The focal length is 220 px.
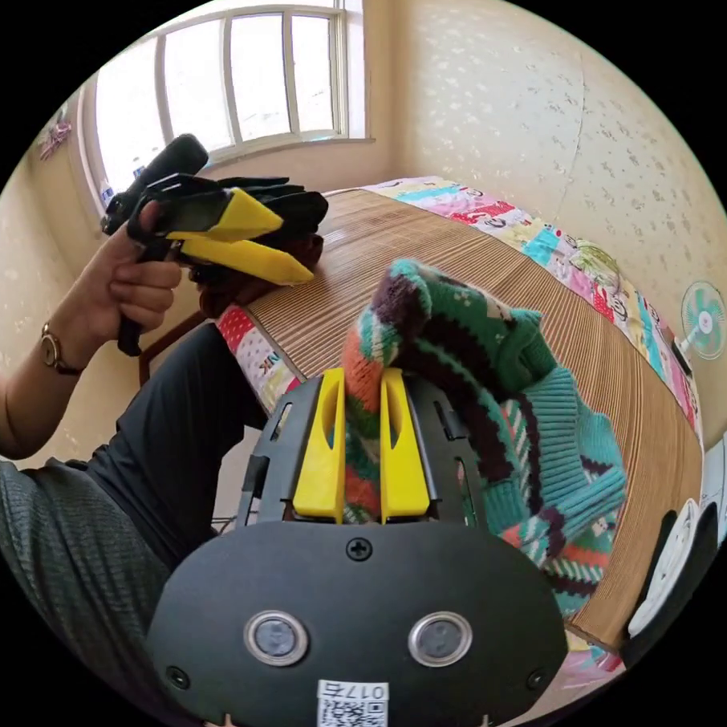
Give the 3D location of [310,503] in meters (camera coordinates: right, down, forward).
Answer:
(-0.016, 0.041, 0.058)

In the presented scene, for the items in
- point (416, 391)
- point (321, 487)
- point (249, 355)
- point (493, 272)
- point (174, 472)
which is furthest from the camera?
point (493, 272)

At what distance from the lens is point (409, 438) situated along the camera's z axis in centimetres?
7.8

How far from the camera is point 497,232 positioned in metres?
0.738

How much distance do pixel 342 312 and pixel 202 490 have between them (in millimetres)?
420

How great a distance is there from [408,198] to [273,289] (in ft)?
2.872

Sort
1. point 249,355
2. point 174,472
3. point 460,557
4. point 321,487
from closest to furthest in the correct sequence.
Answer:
point 460,557 → point 321,487 → point 174,472 → point 249,355

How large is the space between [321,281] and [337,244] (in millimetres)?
195

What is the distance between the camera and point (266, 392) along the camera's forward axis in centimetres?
35.5

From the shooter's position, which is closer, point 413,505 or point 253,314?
point 413,505

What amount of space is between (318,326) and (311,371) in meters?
0.101

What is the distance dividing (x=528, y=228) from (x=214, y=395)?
141.0 cm

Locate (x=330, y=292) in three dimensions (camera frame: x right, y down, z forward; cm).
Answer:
(-7.2, -15.5, 47.4)

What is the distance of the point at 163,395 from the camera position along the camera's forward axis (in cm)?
29.7

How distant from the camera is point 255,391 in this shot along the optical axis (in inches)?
14.51

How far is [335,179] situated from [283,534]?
1782 mm

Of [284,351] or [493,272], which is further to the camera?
[493,272]

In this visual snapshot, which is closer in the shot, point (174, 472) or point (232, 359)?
point (174, 472)

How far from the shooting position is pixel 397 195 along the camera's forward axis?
0.941 m

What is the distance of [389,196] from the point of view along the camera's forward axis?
920mm

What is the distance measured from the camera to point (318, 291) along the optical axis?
1.563ft

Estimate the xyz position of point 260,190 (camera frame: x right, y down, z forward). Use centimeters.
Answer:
(-29.0, -49.8, 49.5)

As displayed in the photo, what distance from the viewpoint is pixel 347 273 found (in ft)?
1.697
